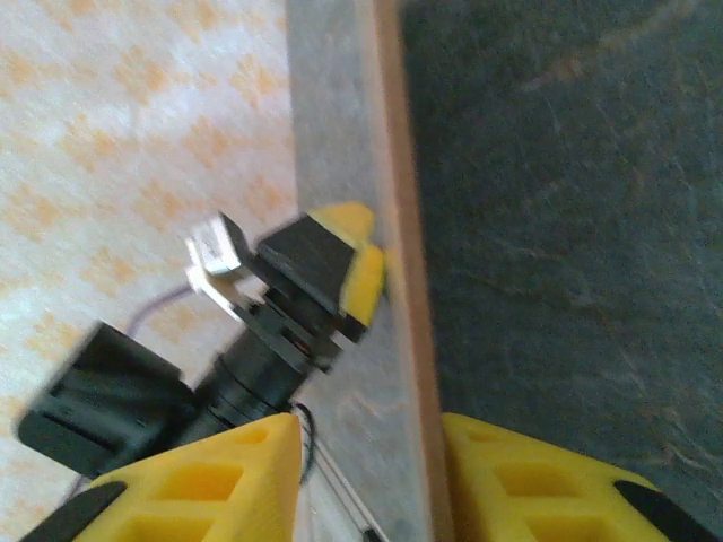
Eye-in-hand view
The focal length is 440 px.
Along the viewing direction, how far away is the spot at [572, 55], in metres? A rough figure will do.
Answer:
The spot at [572, 55] is at a depth of 0.18 m.
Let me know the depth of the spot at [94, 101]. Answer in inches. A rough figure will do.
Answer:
The spot at [94, 101] sits 18 in from the camera.
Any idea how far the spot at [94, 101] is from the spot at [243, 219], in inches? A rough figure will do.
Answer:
The distance from the spot at [94, 101] to the spot at [243, 219] is 8 in.
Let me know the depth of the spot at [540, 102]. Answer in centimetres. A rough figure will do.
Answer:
The spot at [540, 102] sits 20 cm from the camera.
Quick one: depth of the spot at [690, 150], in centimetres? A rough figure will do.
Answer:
The camera sees the spot at [690, 150] at a depth of 15 cm.
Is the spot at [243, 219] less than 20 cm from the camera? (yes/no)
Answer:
no
